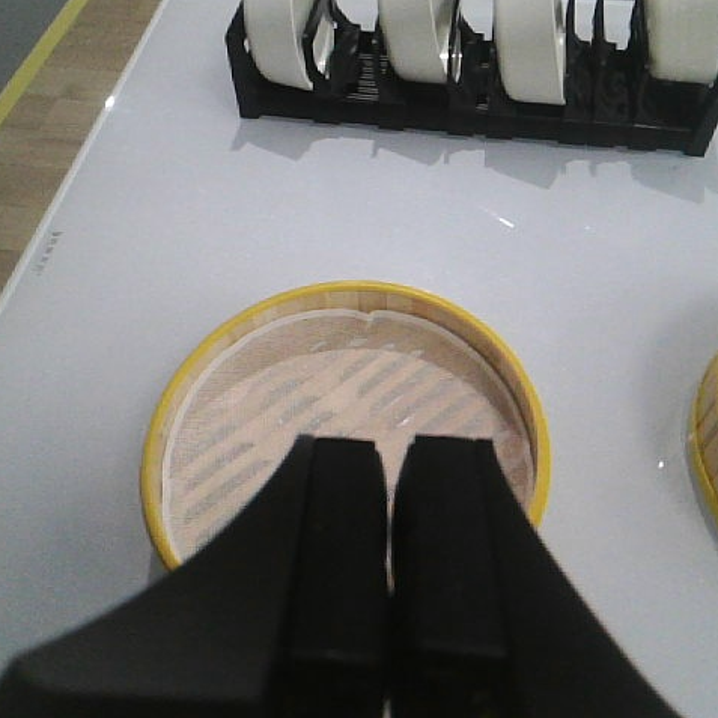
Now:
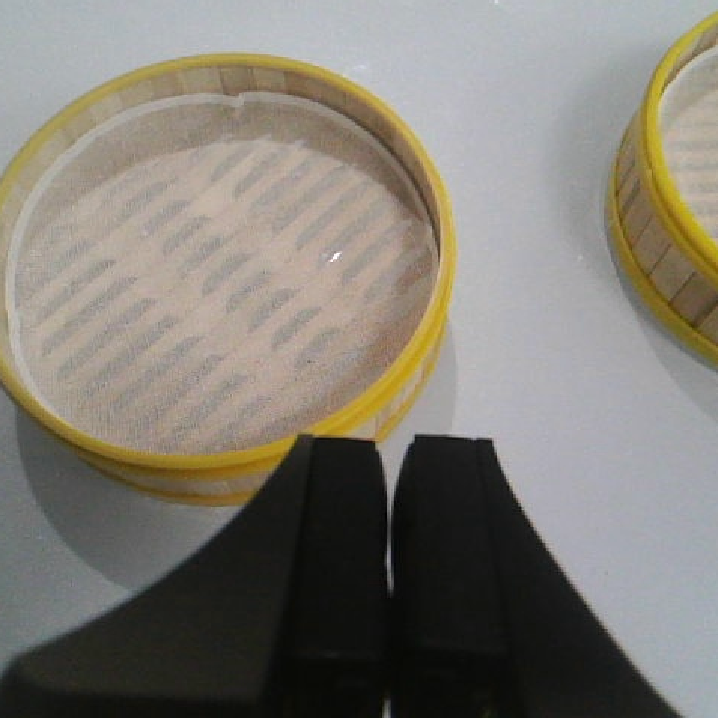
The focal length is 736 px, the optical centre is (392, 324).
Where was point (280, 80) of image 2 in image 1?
[407, 304]
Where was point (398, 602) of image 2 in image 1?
on the gripper
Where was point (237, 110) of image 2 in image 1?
[367, 323]
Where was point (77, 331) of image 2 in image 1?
[216, 504]
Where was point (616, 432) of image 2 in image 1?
[692, 659]
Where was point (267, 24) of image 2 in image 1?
[394, 247]
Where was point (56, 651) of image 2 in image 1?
on the gripper
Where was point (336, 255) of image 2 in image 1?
hidden
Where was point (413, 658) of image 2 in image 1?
on the gripper
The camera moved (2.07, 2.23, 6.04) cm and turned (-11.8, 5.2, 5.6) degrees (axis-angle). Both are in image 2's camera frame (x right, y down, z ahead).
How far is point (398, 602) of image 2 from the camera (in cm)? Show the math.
In image 1: it moves with the camera, so can't triangulate
Depth ≈ 8.5 cm
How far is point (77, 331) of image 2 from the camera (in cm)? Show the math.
In image 1: (216, 504)
Lens distortion: small
Without the rotation = (216, 504) rotated by (11.8, -5.2, -5.6) degrees = (161, 371)
Disparity in x = 161 - 77 = 84 px
Pixels from centre = 161 - 392 = -231 px
Depth = (focal length · move right - pixels from centre · move ahead) / disparity = (736 · 2.07 - (-231) · 6.04) / 84 = (1523.52 - (-1395.24)) / 84 = 2918.76 / 84 = 34.7 cm
